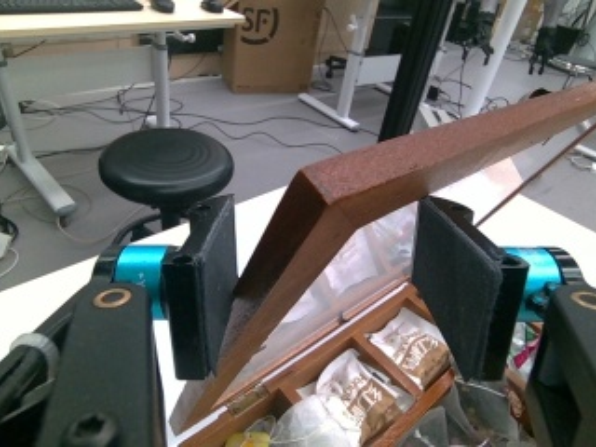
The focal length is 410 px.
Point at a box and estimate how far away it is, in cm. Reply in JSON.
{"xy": [269, 45], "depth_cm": 235.4}
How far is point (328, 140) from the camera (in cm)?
214.1
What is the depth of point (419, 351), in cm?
27.6
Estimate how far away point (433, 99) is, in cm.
273.5
